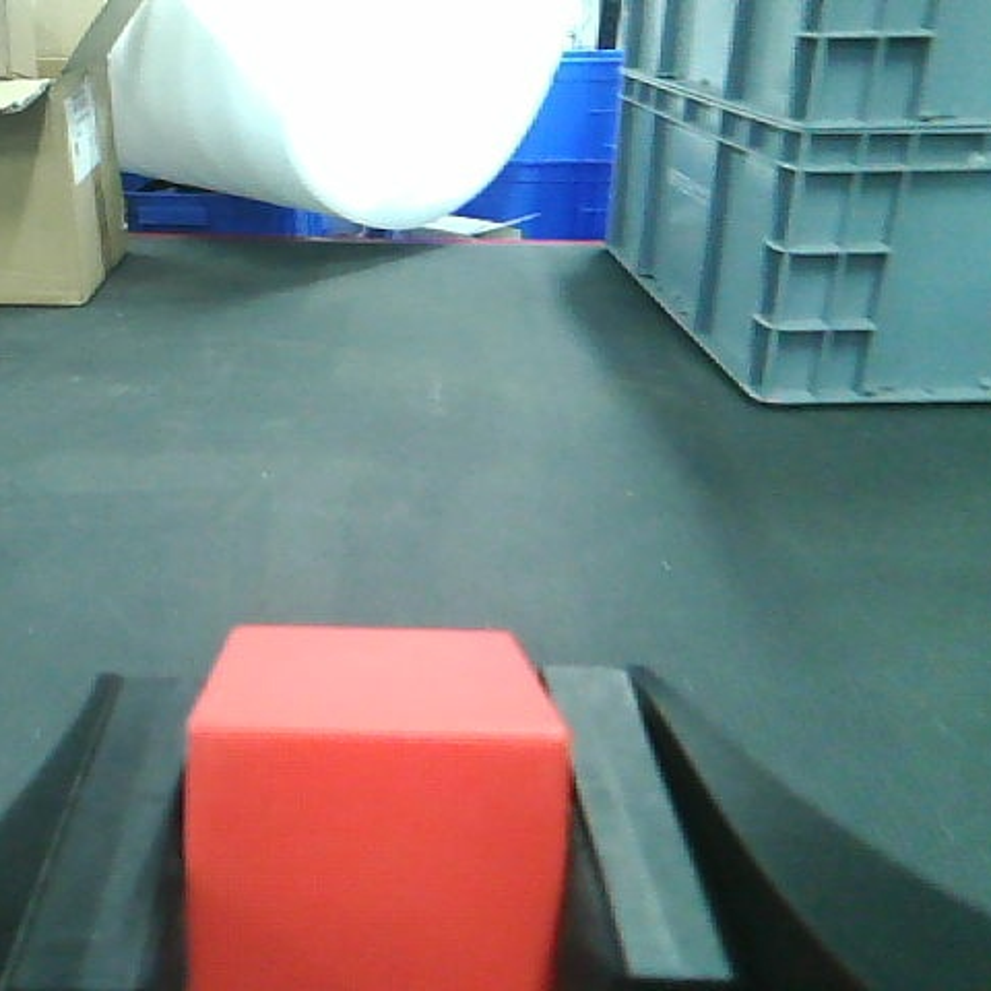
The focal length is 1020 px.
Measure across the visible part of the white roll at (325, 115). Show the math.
Actual size ≈ 56.2 cm
Edges: (112, 115), (535, 115)
Apparent size = 535 - 112 = 423 px
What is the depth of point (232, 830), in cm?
8.6
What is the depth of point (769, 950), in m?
0.070
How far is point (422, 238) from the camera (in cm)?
145.1
